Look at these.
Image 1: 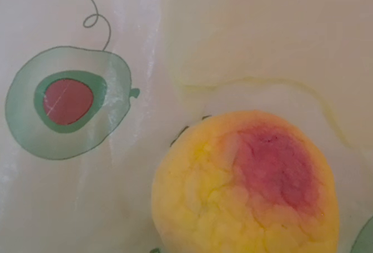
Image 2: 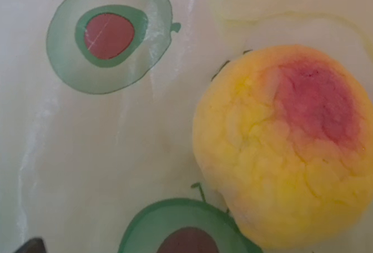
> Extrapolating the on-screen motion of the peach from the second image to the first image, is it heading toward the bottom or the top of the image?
the bottom
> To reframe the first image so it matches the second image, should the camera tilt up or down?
down
